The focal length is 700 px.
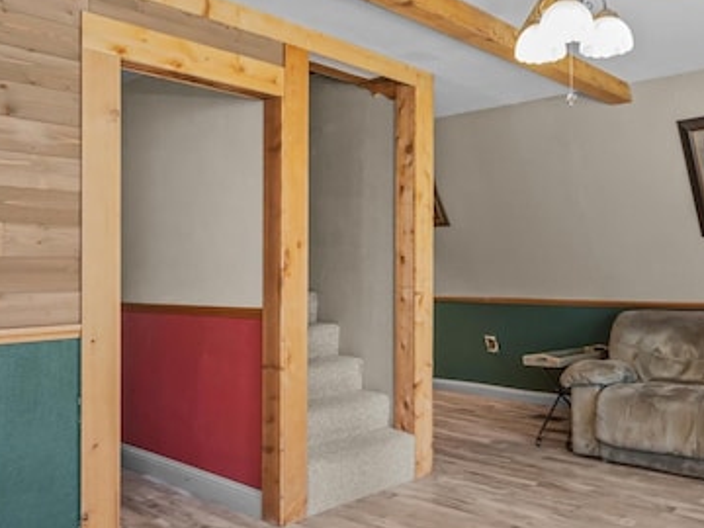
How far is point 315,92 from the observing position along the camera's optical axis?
485 centimetres

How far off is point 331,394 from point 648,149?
2.64 metres

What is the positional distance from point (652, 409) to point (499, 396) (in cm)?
243

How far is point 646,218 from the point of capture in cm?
483

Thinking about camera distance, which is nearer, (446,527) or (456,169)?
(446,527)

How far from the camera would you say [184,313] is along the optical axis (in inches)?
160

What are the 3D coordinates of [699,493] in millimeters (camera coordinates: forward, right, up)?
(3582, 1873, -1245)

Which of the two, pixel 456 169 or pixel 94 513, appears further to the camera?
pixel 456 169

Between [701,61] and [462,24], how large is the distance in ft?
5.58

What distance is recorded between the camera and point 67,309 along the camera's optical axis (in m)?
2.72

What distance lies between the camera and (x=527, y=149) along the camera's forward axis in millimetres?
5206

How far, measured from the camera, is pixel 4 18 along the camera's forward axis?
257cm

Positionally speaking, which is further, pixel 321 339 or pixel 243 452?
pixel 321 339

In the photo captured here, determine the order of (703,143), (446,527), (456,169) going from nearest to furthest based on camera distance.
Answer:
(446,527) < (703,143) < (456,169)

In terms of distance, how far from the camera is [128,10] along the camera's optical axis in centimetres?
287

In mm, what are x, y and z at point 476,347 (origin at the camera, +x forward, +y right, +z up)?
(6548, 1184, -787)

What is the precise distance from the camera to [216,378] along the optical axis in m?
3.85

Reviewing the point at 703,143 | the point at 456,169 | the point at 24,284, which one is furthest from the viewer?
the point at 456,169

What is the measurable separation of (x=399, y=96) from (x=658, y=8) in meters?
1.50

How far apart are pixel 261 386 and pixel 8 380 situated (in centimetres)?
122

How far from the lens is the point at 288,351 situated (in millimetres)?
3424

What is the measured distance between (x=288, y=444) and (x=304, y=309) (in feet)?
2.11

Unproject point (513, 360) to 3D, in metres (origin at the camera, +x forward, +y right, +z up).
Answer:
(6.24, 1.47, -0.88)
